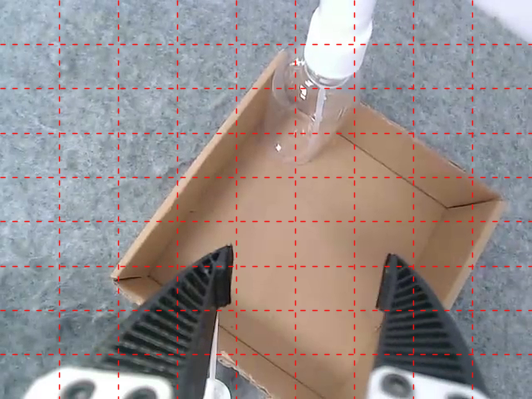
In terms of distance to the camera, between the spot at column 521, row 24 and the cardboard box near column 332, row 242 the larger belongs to the spot at column 521, row 24.
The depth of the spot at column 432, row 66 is 10.8 inches.
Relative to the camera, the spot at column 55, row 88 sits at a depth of 9.6 inches.
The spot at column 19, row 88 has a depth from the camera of 9.6 inches.
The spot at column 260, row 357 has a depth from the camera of 8.8 inches.
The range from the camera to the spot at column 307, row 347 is 9.1 inches.
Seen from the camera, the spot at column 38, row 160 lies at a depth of 9.3 inches.
